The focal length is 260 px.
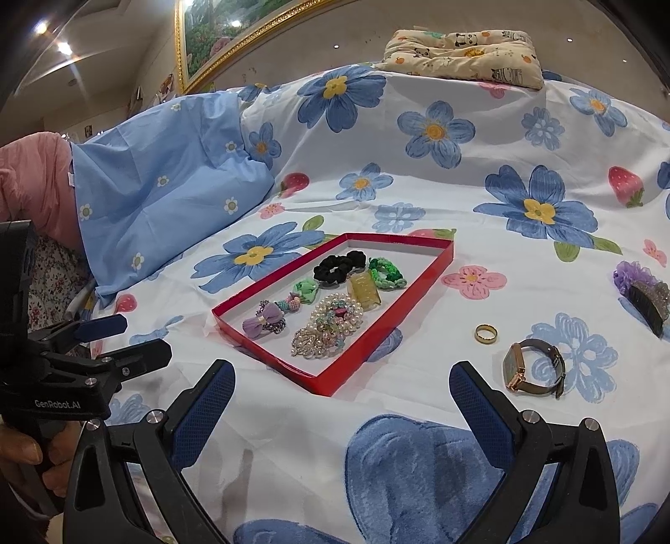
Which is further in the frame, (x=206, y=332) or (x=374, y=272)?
(x=374, y=272)

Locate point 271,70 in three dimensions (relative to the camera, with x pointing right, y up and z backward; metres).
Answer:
(-0.302, 0.958, -0.806)

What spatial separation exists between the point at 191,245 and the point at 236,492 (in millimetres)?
655

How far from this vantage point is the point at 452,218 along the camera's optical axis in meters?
0.443

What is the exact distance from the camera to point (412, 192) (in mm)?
544

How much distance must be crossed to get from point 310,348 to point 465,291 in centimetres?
18.9

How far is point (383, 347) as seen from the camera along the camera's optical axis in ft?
0.756

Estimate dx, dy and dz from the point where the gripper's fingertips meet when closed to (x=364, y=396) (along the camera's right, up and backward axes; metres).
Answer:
(0.017, -0.047, -0.056)

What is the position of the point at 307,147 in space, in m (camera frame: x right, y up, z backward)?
(-0.097, 0.407, -0.668)

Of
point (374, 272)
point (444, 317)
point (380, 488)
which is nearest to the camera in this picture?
point (380, 488)

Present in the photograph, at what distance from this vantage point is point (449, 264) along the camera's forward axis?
34.5 cm

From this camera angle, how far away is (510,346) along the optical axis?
0.195 meters

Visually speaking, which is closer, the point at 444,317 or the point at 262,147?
the point at 444,317

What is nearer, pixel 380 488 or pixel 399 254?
pixel 380 488

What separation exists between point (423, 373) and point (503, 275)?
18.9cm

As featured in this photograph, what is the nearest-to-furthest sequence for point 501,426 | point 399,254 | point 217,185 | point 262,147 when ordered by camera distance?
point 501,426 → point 399,254 → point 217,185 → point 262,147

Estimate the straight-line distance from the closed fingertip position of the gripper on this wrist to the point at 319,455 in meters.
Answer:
0.063

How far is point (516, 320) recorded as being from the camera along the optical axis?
8.59 inches

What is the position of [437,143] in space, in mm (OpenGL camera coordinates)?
(222, 330, -495)

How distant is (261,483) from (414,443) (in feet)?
0.300

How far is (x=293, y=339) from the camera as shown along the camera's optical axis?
0.877ft

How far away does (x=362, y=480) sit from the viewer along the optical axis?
0.366 feet

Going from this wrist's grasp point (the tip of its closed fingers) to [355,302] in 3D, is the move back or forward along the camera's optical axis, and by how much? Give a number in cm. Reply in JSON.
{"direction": "forward", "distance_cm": 15.3}

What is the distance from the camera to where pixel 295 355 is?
246mm

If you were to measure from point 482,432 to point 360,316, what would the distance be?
0.653 ft

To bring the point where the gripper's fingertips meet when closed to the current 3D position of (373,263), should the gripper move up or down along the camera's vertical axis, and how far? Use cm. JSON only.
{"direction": "up", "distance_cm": 7.1}

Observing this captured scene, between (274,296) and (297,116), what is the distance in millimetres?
584
